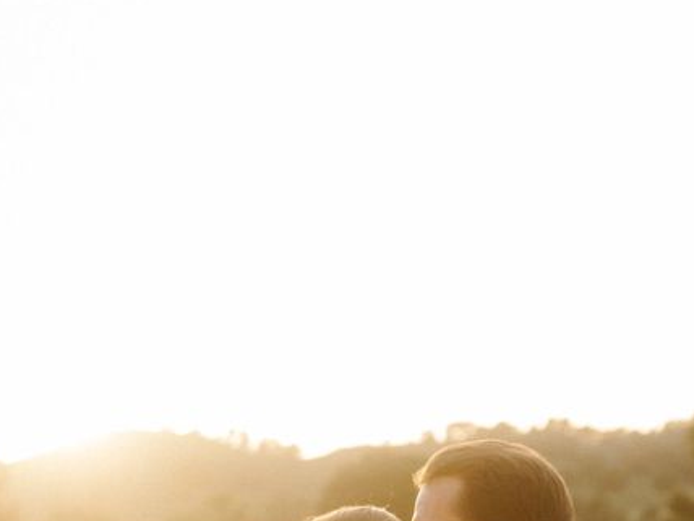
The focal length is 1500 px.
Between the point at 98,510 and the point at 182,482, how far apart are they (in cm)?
302

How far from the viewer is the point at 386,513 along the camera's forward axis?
4.34m

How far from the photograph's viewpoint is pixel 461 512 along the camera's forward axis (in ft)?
12.6

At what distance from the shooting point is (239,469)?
173 ft

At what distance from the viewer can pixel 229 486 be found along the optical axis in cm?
4994

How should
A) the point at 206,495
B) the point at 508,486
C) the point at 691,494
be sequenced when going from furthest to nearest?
the point at 206,495
the point at 691,494
the point at 508,486

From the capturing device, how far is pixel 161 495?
48716mm

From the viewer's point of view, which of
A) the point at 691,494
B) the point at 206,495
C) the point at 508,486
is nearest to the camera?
the point at 508,486

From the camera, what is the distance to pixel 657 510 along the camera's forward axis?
39.5 metres

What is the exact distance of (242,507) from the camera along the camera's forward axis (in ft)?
151

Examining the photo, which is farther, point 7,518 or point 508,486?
point 7,518

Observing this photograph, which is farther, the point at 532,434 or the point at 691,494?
the point at 532,434

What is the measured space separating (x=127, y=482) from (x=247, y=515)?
5.41 metres

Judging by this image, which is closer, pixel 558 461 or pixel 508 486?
pixel 508 486

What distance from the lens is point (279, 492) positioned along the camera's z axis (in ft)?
164

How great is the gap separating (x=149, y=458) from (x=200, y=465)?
1.71m

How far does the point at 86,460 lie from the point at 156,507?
3258mm

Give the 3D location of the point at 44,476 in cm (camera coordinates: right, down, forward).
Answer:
(-986, 703, 4890)

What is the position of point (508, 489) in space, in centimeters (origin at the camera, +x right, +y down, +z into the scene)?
(41, 58, 380)

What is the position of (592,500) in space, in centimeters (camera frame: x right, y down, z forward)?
(638, 624, 3901)

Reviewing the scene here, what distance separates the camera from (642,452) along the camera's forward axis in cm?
4964

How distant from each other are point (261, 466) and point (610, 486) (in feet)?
46.7

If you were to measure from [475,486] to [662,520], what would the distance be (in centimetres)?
3630
